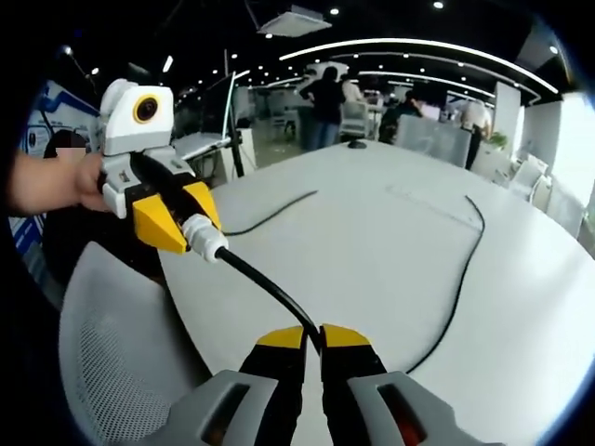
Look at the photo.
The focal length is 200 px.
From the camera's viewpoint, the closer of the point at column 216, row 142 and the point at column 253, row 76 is the point at column 216, row 142.
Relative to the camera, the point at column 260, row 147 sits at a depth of 3.92 m.
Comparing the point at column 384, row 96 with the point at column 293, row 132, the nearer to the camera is the point at column 384, row 96.
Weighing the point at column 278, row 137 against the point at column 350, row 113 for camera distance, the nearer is the point at column 350, row 113.
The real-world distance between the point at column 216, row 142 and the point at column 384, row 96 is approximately 3.74 m.
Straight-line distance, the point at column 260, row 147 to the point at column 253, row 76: 2.28 m.
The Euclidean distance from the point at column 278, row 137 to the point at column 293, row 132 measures 0.42 m.
